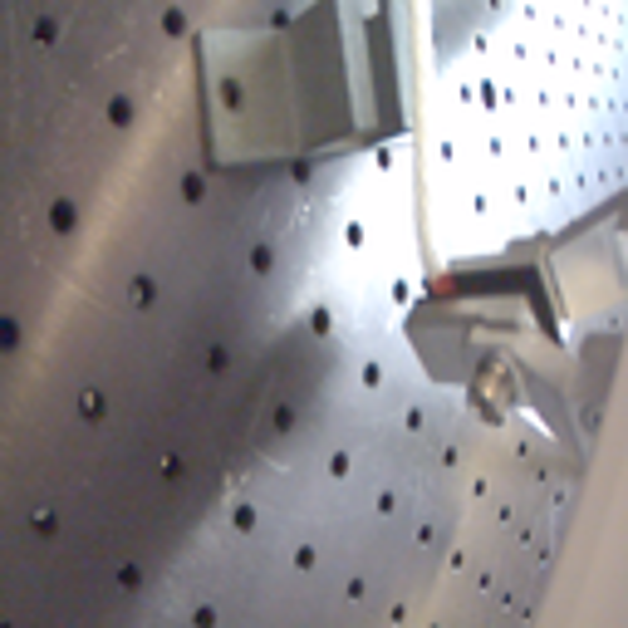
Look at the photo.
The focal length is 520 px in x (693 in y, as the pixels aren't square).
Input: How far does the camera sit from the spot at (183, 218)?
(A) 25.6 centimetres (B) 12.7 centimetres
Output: (B) 12.7 centimetres
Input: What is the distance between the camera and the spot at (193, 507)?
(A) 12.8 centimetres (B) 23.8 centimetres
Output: (A) 12.8 centimetres
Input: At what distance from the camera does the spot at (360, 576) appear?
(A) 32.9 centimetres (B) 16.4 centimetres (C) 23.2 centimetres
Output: (B) 16.4 centimetres
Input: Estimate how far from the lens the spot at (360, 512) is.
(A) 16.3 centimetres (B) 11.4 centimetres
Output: (A) 16.3 centimetres
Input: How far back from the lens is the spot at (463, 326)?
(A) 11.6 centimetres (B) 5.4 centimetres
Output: (A) 11.6 centimetres
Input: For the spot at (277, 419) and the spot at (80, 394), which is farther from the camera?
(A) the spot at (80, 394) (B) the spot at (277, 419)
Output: (B) the spot at (277, 419)
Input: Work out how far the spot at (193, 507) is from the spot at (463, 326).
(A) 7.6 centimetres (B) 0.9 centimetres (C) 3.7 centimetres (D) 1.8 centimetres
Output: (A) 7.6 centimetres
